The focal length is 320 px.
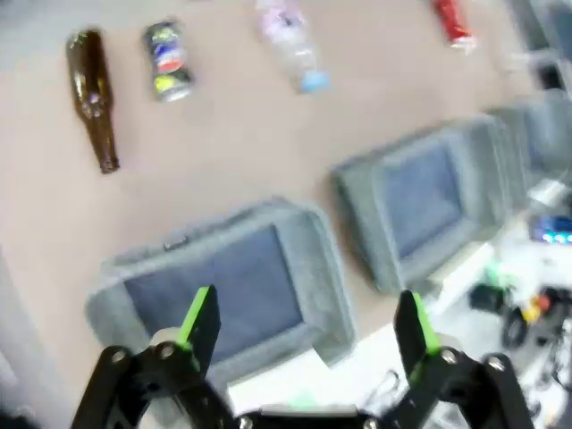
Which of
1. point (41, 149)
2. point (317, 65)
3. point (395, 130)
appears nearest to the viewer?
point (41, 149)

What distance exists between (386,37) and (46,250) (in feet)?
2.094

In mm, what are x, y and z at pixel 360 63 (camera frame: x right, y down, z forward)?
(122, -255, 483)

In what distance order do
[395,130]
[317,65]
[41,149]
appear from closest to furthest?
[41,149], [317,65], [395,130]

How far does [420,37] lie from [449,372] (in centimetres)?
62.3

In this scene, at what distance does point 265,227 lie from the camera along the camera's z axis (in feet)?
1.442

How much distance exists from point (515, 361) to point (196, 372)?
1.181 meters

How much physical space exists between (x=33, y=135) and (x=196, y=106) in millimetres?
242

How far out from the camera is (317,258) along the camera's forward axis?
421 mm

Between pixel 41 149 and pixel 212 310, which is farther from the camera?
pixel 41 149

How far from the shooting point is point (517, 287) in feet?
2.461

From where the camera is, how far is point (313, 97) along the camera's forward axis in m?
0.462

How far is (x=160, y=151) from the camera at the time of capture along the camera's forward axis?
40.2 centimetres

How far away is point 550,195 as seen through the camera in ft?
1.798

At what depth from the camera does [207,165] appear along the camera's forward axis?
0.422 metres

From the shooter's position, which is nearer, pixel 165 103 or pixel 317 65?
pixel 165 103

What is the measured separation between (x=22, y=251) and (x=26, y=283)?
0.046m

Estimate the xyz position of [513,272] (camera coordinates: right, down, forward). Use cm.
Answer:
(62.9, 14.7, 73.7)

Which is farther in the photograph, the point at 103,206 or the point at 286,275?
the point at 286,275

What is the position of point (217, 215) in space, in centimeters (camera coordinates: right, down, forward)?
(-9.2, -0.4, 42.9)

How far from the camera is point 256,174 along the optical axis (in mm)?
442

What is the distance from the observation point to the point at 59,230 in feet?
1.189

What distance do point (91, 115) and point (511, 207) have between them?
0.765 m
